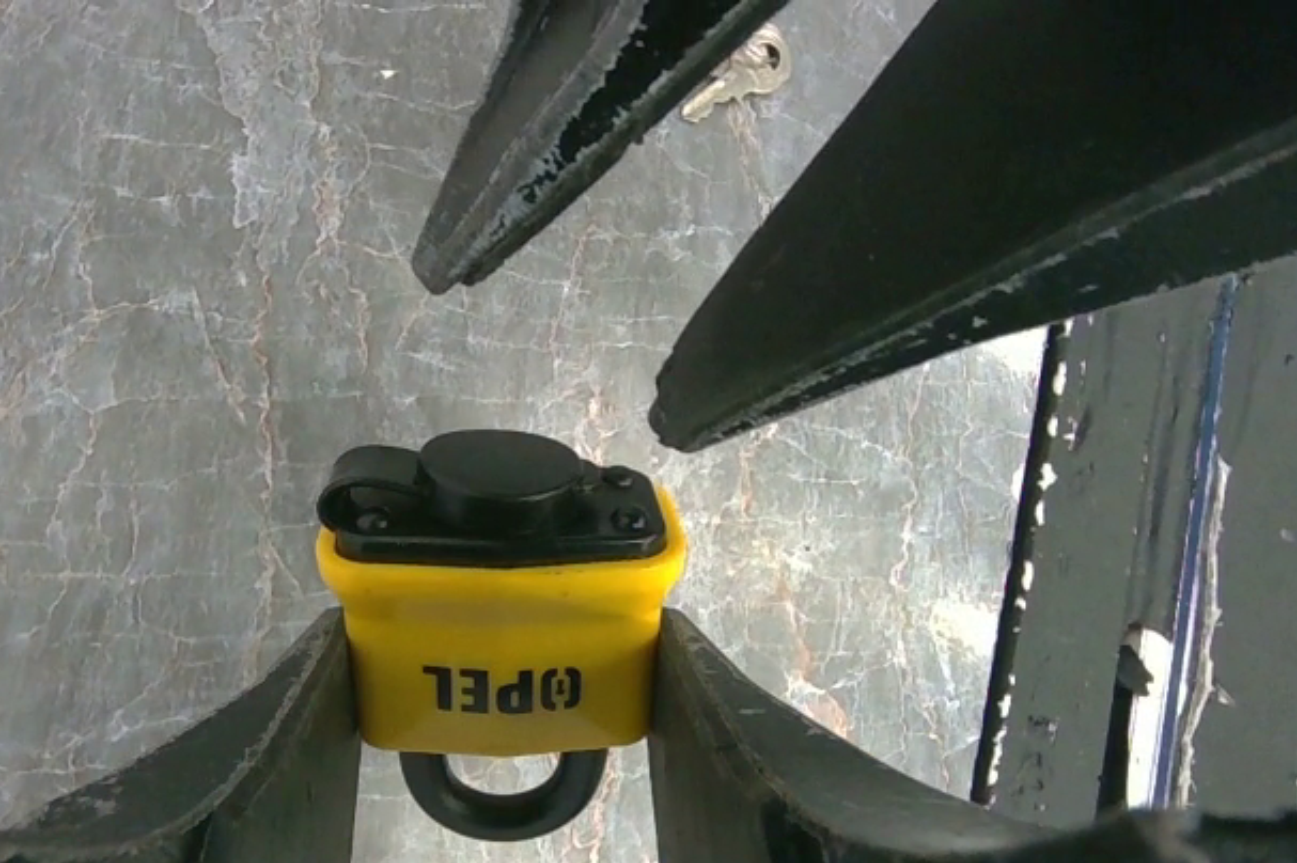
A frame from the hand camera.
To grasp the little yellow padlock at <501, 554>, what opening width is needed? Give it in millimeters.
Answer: 42 mm.
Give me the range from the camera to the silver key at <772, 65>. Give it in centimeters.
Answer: 28.6 cm.
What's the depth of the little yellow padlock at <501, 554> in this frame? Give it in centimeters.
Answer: 11.9 cm.
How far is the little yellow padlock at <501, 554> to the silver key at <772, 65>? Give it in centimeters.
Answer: 23.5 cm.
